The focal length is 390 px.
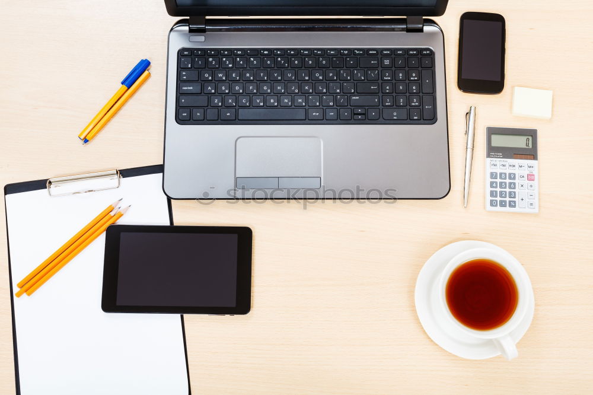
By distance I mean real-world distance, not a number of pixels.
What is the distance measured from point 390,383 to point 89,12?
828 mm

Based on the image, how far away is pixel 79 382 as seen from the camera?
1.99 feet

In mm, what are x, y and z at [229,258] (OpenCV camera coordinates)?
(-109, 98, 623)

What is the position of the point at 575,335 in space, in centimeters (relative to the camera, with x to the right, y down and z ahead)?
(45, 22, 61)

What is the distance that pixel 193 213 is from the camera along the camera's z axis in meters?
0.65

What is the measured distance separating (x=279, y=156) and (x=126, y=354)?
1.31 ft

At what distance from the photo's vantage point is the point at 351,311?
624 mm

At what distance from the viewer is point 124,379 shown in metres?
0.61

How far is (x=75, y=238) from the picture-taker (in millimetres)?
636

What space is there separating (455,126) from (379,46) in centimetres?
19

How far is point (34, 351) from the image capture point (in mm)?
614

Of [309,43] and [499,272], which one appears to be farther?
[309,43]

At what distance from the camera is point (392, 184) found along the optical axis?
633 millimetres

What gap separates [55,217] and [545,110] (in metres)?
0.86

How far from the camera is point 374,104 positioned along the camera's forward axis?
0.65 meters

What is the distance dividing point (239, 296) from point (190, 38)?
0.45 m

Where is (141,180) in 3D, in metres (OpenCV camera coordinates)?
(-0.27, -0.03, 0.66)

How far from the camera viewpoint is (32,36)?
2.29 ft

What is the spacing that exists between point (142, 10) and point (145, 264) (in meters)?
0.46
